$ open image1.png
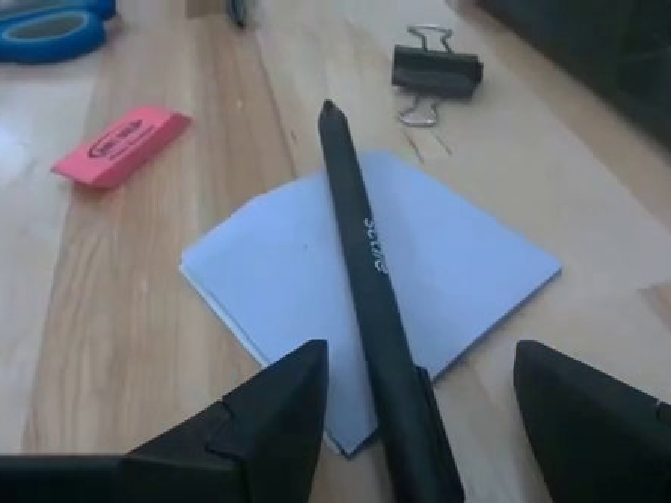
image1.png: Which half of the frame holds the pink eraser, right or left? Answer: Left.
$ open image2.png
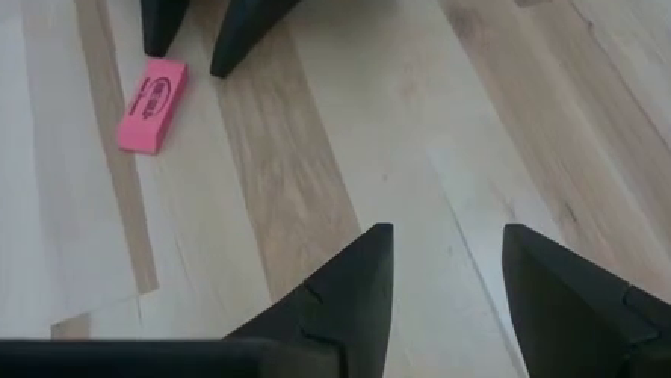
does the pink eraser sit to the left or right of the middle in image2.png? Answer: Left.
